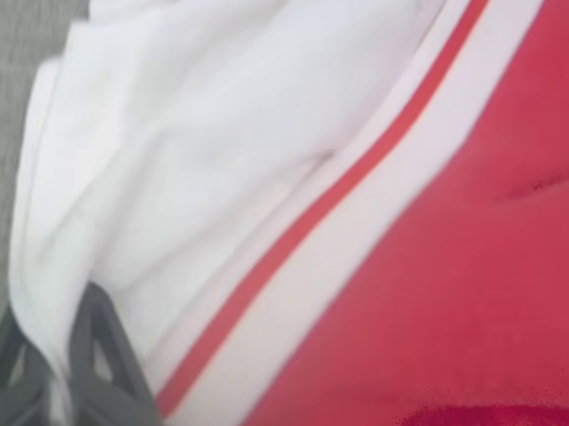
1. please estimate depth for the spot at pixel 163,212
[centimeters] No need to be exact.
11
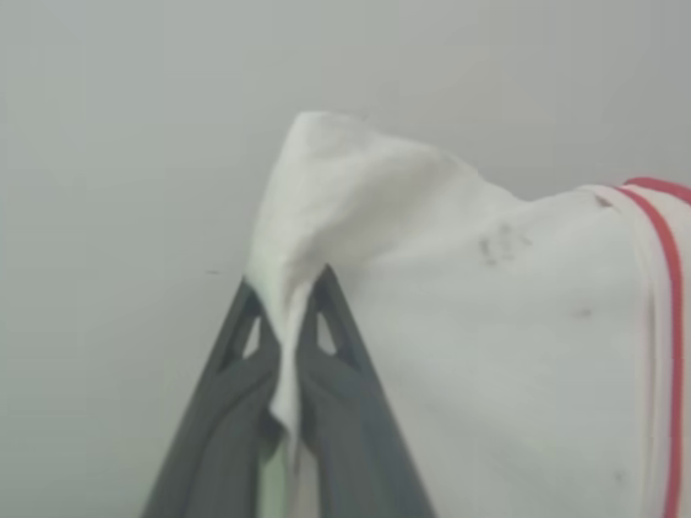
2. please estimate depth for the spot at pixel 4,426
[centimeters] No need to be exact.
43
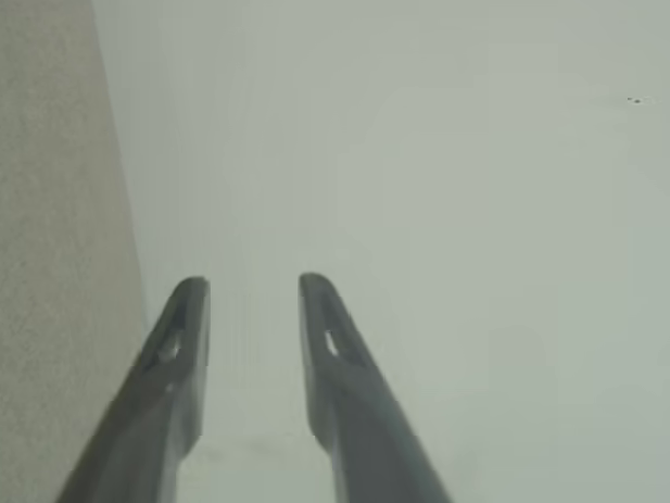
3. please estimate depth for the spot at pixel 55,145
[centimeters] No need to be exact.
25
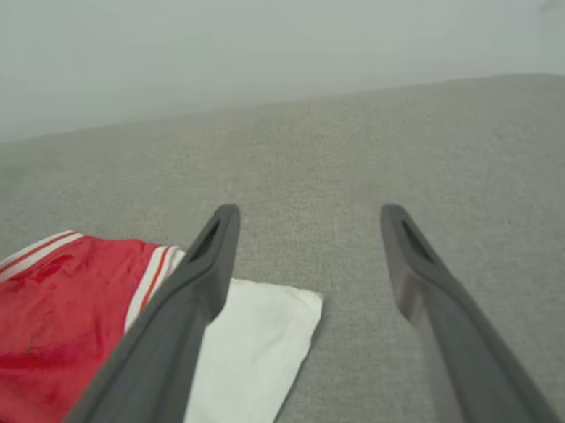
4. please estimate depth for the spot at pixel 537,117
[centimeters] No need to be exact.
32
